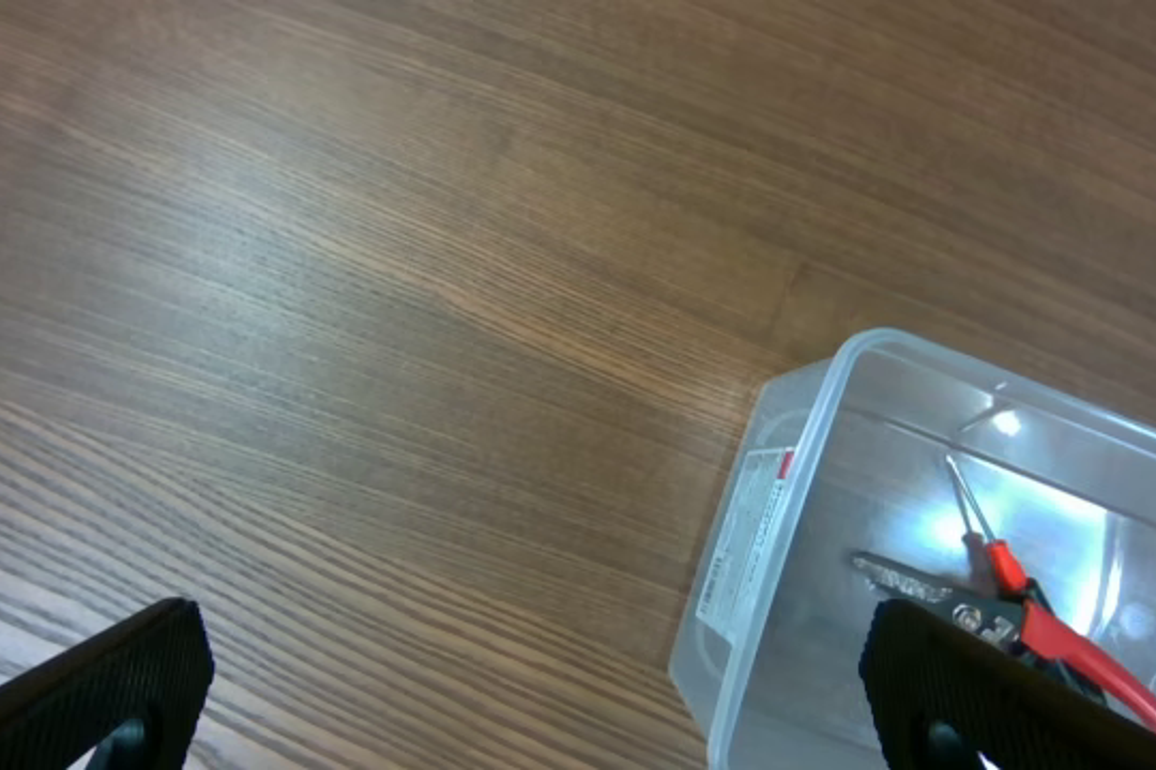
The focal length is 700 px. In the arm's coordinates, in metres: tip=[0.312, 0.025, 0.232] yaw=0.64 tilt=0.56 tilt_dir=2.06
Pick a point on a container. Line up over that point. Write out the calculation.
Container: at (1101, 493)
Where the gripper would land: (495, 503)
Error right in the picture ≈ 0.325 m
Error up in the picture ≈ 0.004 m
Picture right, in the arm's axes = (cos(yaw), sin(yaw)) = (cos(0.64), sin(0.64)) = (0.802, 0.597)
Picture up, in the arm's axes = (-sin(yaw), cos(yaw)) = (-0.597, 0.802)
Move = error right · picture right + error up · picture up = 0.325 · (0.802, 0.597) + 0.004 · (-0.597, 0.802) = (0.258, 0.197) m
New position = tip + move = (0.312, 0.025) + (0.258, 0.197) = (0.570, 0.222) m
Distance to move = √(0.258² + 0.197²) = 0.325 m
Already lined up (within 0.02 m)? 0.325 ≥ 0.02, so no
